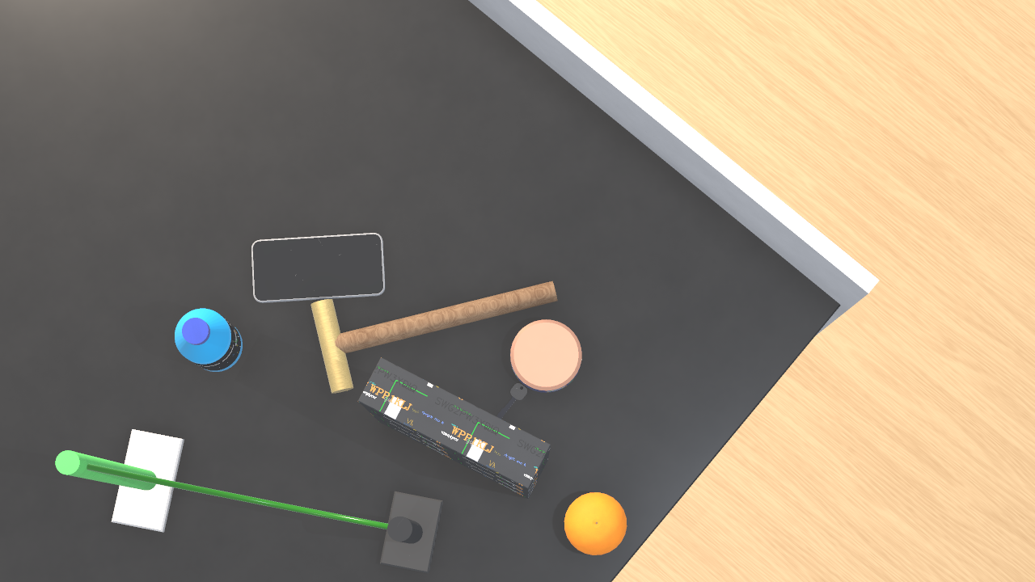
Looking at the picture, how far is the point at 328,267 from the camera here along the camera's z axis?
233.3cm

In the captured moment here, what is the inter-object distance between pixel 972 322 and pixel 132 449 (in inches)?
57.77

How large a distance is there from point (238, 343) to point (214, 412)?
0.093m

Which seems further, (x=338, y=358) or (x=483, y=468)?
(x=338, y=358)

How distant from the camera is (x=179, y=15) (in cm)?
238.7

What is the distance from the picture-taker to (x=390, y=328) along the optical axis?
2305 millimetres

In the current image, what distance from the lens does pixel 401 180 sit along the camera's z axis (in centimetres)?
235.6

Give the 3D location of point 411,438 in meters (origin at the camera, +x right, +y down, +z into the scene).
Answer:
(-0.127, 0.176, 2.310)

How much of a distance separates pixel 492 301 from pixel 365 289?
6.14 inches

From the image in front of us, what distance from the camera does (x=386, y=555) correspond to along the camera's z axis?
2.278 m

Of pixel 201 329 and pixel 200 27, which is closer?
pixel 201 329

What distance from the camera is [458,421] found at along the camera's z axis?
2011 millimetres

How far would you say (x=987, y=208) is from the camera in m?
3.163

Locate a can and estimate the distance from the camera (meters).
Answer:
(546,356), 2.290 meters

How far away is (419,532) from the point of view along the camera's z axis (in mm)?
2209

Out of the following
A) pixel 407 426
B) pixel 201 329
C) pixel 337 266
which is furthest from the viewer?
pixel 337 266

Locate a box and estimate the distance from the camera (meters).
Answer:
[454,428], 2.010 meters

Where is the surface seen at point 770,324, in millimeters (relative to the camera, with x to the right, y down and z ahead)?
(304, 40, 2329)

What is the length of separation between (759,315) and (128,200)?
778mm
